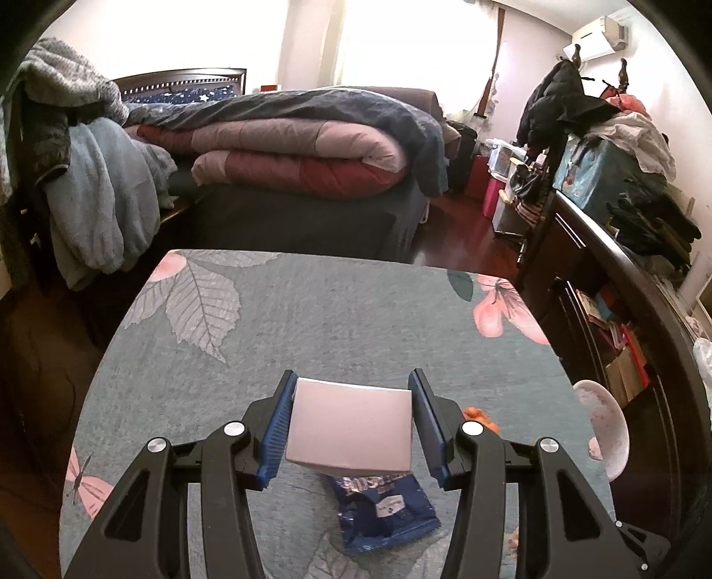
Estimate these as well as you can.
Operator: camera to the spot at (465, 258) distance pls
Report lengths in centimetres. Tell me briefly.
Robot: Roughly 156.4 cm from the viewpoint.
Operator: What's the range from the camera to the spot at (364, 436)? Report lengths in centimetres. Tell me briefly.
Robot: Estimated at 9.7 cm.
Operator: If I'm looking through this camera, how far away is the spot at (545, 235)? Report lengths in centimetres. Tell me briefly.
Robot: 109.3 cm from the camera.
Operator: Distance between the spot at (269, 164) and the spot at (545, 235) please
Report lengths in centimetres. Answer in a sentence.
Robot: They're about 129.5 cm apart.
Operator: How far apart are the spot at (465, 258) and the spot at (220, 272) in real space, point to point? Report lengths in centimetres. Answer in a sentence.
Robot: I get 153.3 cm.
